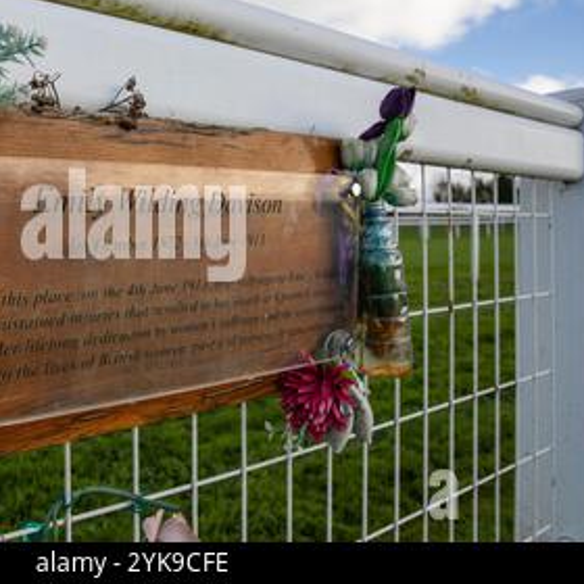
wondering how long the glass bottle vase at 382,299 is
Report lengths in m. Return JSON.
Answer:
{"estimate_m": 0.18}
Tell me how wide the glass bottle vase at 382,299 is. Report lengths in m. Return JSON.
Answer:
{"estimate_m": 0.05}
